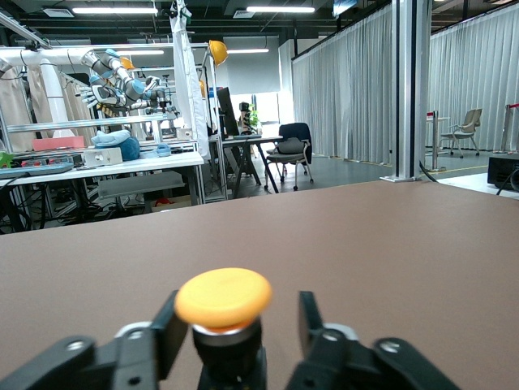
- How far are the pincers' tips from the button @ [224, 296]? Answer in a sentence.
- The straight-line distance between the gripper tips and the button @ [224, 296] is 5.6 centimeters.
